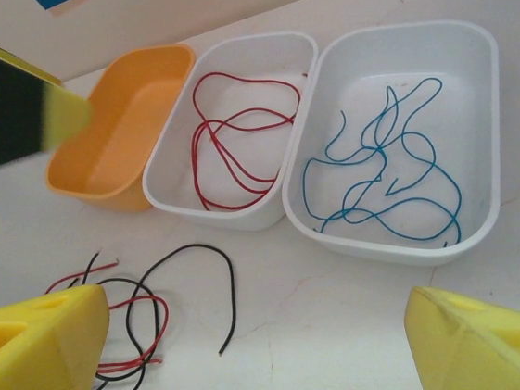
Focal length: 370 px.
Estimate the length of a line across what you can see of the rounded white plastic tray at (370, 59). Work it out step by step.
Real size ~ 16.3 cm
Opposite edges: (294, 143), (499, 143)
Size in the image = 499 - 294 = 205 px
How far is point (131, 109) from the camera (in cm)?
56.8
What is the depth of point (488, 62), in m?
0.323
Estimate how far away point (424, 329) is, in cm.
8.6
